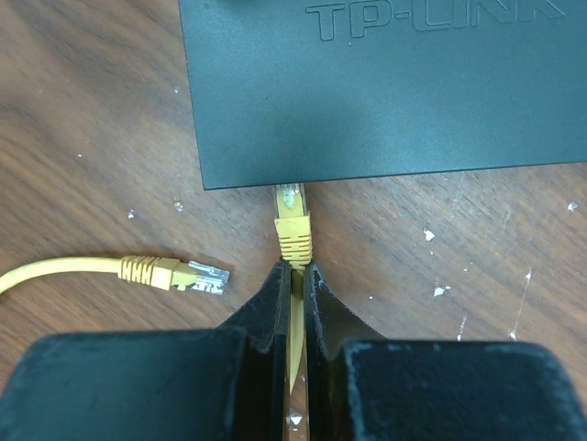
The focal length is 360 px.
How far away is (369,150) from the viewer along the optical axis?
0.381ft

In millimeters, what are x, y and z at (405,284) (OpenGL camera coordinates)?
(45, -25, -156)

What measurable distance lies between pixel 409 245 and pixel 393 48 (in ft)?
0.256

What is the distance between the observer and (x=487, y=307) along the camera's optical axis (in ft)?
0.514

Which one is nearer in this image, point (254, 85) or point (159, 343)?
point (159, 343)

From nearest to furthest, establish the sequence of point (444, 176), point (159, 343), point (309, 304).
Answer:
1. point (159, 343)
2. point (309, 304)
3. point (444, 176)

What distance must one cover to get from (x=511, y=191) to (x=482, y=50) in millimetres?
62

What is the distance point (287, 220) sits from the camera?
134mm

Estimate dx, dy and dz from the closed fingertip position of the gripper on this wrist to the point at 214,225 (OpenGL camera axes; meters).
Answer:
(-0.036, 0.018, -0.005)

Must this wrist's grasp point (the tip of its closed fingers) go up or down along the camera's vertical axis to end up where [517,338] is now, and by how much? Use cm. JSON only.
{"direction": "down", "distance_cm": 3.2}

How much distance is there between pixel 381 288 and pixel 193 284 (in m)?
0.081

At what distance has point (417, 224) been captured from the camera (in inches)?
5.91

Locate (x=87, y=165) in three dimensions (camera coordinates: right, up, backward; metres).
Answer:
(-0.091, 0.026, -0.152)

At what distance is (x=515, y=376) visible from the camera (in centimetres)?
3.2

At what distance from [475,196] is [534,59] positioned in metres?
0.055

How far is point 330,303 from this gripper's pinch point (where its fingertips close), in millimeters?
51

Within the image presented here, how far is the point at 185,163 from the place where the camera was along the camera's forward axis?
149mm

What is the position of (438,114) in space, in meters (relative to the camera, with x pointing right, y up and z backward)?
(0.043, 0.035, -0.112)

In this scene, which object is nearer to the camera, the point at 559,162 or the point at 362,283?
the point at 559,162

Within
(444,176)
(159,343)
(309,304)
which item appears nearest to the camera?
(159,343)

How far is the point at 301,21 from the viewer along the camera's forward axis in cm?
10.9

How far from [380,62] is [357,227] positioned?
66 mm

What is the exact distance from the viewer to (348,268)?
0.511 feet

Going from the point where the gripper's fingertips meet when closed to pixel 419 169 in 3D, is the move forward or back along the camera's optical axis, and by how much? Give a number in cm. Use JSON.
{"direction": "back", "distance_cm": 3.3}

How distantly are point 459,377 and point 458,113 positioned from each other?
99 millimetres

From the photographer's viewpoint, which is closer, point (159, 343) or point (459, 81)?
point (159, 343)

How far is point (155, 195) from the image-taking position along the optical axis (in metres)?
0.153
